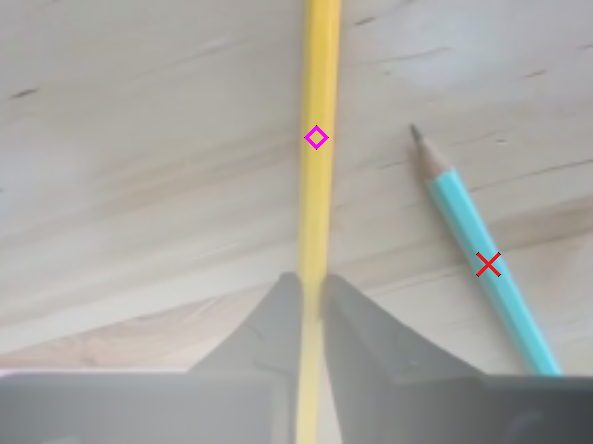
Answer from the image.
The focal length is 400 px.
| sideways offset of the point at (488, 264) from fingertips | Right: 4.4 cm. |
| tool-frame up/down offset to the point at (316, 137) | Up: 4.3 cm. |
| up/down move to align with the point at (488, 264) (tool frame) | Up: 1.0 cm. |
